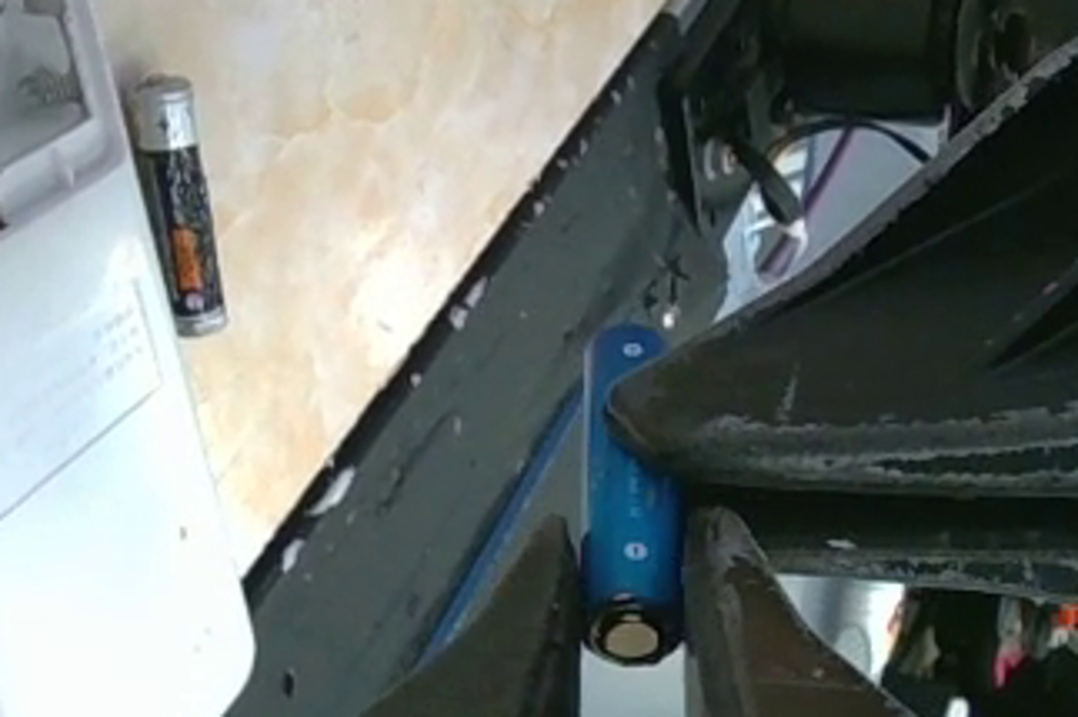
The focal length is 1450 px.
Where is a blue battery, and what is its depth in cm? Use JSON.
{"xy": [632, 525], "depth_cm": 14.5}
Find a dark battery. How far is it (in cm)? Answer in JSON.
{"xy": [161, 98], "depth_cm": 22.1}
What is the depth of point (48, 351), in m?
0.193
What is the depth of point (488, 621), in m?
0.117
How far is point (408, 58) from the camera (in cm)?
30.3
